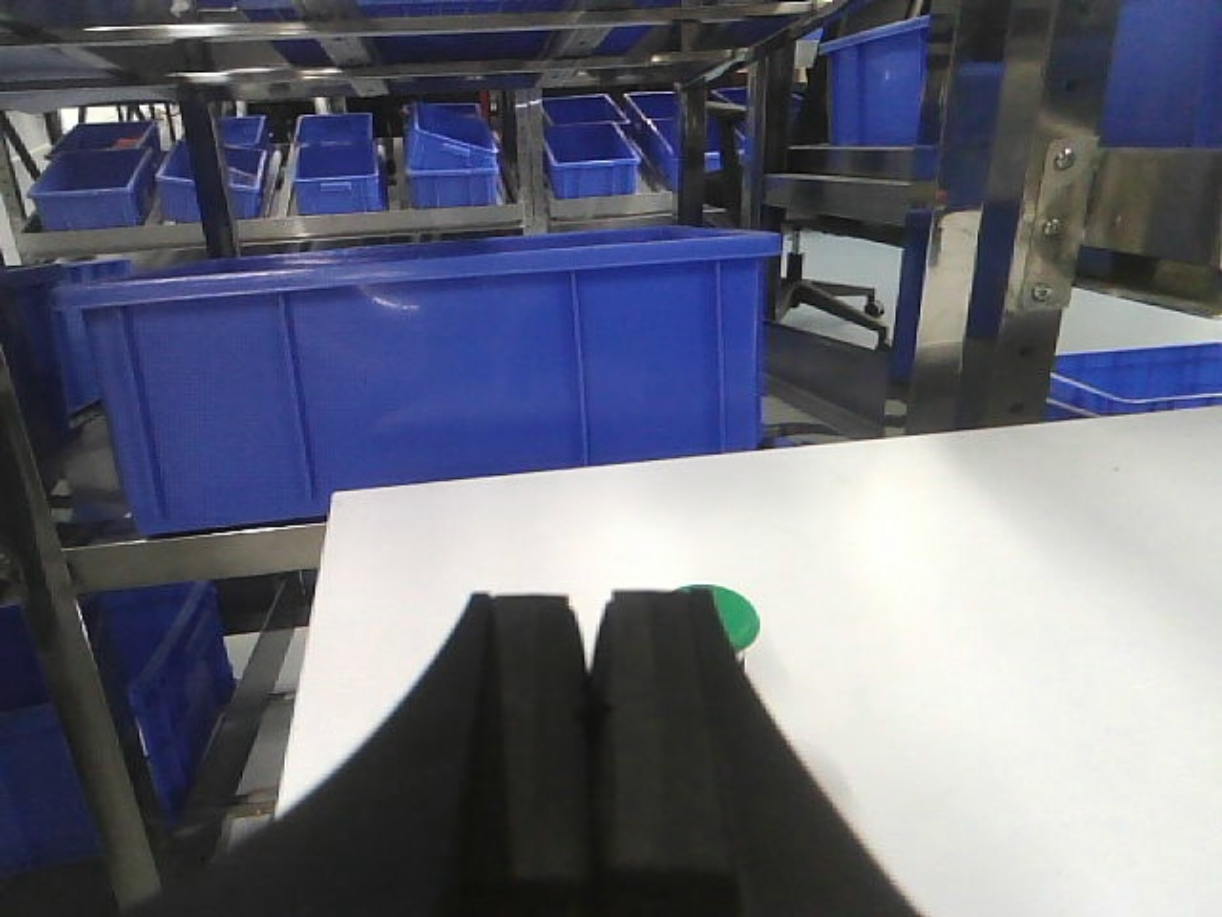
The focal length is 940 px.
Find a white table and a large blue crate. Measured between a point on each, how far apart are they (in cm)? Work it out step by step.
White table: at (955, 612), depth ≈ 44.7 cm
Large blue crate: at (421, 373), depth ≈ 63.1 cm
Gap across the image ≈ 31.0 cm
Depth gap = 63.1 - 44.7 = 18.4 cm
Distance = √(gap across the image² + depth gap²) = √(31.0² + 18.4²) = 36.0 cm
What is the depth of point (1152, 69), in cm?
72.5
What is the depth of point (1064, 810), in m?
0.339
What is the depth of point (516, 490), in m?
0.569
